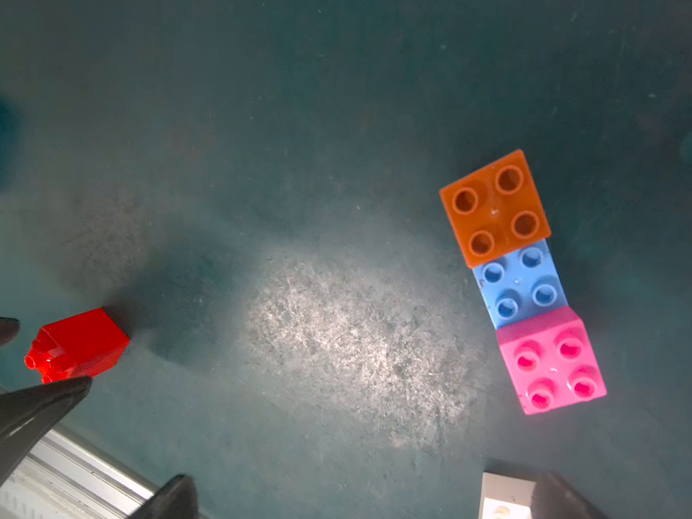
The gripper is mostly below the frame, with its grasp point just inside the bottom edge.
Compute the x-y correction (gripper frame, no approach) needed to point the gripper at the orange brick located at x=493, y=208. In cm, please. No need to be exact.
Move the gripper 5cm to the right and 6cm up.

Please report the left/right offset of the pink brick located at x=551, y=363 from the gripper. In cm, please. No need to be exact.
Looks like 8cm to the right.

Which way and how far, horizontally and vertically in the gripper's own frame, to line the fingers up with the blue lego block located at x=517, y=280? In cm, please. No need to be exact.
Shift 7cm to the right and 3cm up.

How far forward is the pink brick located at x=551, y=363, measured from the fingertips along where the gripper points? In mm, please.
53mm along the approach axis.

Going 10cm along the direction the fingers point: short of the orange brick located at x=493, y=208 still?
Nope

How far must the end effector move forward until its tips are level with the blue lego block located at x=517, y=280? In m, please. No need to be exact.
0.08m from the fingertips.

